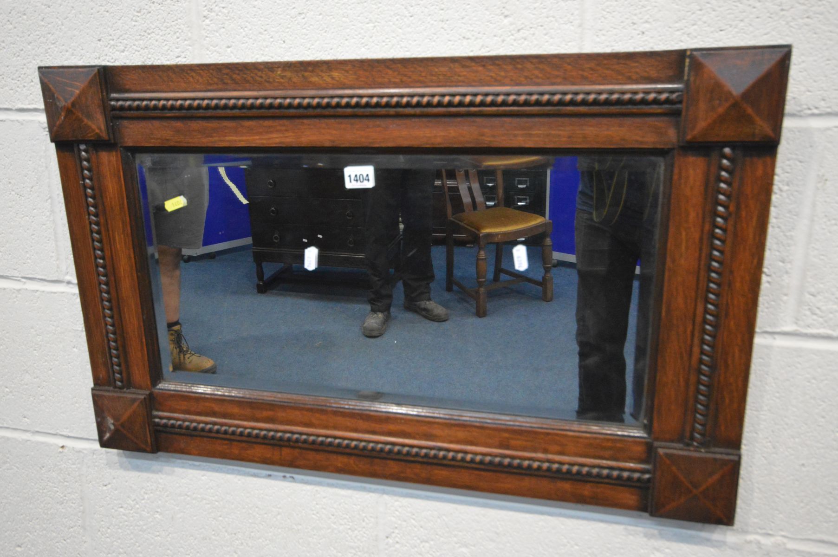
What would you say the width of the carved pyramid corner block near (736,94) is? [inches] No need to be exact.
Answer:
4 inches wide.
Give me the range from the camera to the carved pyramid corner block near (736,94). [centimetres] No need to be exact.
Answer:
Somewhere near 78 centimetres.
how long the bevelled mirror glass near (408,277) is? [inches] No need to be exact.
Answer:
It measures roughly 24 inches.
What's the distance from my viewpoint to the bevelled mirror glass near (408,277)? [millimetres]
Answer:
The depth is 1027 millimetres.
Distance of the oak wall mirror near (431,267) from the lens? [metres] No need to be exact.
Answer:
About 1.01 metres.
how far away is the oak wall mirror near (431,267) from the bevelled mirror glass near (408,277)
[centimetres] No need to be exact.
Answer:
The distance is about 4 centimetres.
